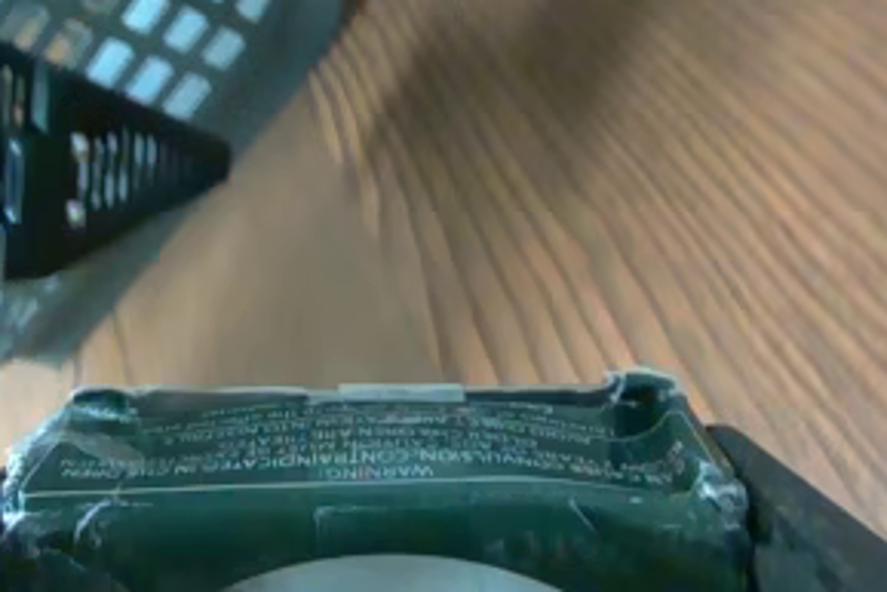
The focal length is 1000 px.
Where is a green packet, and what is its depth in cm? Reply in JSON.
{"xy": [422, 556], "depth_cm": 7.2}
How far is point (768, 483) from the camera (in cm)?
7.8
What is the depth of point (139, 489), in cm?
7.5
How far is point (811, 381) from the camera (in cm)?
25.1
